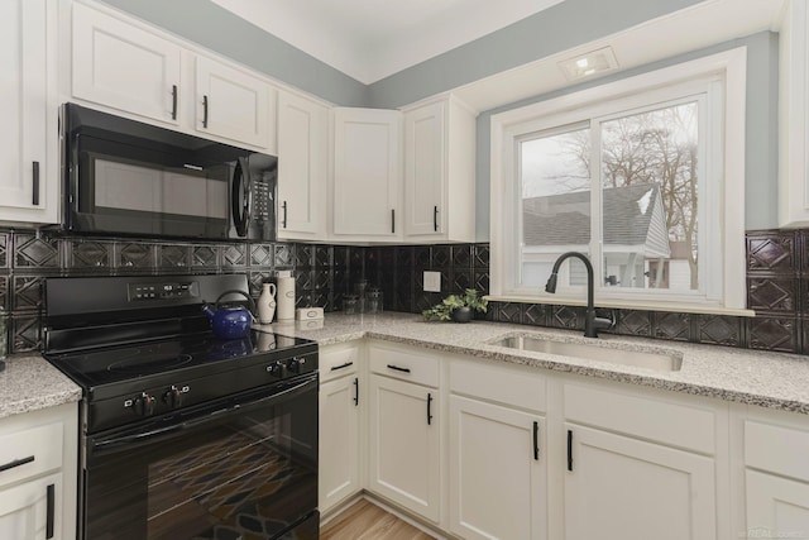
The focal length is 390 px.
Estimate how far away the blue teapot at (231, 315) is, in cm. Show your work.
Endpoints: (205, 314), (253, 314)
Physical span: about 21.9 cm
Span in the image = 253 - 205 = 48 px
Distance = focal length * physical span / span in the image = 390 * 21.9 / 48 = 177.9 cm
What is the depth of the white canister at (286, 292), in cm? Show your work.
Endpoints: (285, 270), (285, 321)
Physical span: about 29.9 cm
Span in the image = 321 - 270 = 51 px
Distance = focal length * physical span / span in the image = 390 * 29.9 / 51 = 228.6 cm
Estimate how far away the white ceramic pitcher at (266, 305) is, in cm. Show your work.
Endpoints: (266, 282), (266, 324)
Physical span: about 23.6 cm
Span in the image = 324 - 282 = 42 px
Distance = focal length * physical span / span in the image = 390 * 23.6 / 42 = 219.1 cm
